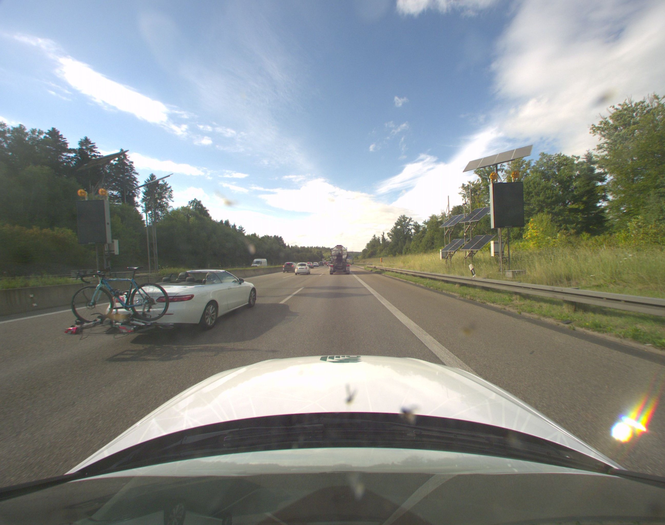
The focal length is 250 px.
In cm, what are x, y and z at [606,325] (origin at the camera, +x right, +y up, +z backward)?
(546, -129, -505)

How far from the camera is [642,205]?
110 feet

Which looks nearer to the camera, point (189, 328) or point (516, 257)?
point (189, 328)

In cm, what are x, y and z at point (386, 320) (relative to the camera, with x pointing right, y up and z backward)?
(125, -149, -633)

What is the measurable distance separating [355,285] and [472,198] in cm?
877

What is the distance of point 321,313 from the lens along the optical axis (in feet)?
24.5

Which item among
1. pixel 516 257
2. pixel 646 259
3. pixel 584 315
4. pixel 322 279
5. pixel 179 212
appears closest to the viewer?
pixel 584 315

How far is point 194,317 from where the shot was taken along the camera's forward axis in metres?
5.24

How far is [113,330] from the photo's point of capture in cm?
394

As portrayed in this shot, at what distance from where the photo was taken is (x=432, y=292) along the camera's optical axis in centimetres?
1165

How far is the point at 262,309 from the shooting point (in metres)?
8.24

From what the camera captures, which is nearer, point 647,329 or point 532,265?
point 647,329

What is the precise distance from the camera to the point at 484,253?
644 inches

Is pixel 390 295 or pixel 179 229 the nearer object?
pixel 390 295

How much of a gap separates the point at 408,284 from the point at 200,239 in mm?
53181

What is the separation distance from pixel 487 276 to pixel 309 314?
798 centimetres

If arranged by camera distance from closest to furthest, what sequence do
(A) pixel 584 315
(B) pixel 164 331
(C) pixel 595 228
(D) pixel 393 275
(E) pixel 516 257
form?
(B) pixel 164 331 < (A) pixel 584 315 < (E) pixel 516 257 < (D) pixel 393 275 < (C) pixel 595 228

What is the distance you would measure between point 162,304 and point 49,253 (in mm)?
42759

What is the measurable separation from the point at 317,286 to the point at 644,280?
1315 centimetres

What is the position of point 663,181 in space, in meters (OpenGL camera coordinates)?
(37.23, 8.99, -28.40)

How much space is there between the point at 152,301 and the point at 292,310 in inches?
162

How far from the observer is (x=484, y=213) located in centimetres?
1381

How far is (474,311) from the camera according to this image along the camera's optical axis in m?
7.23
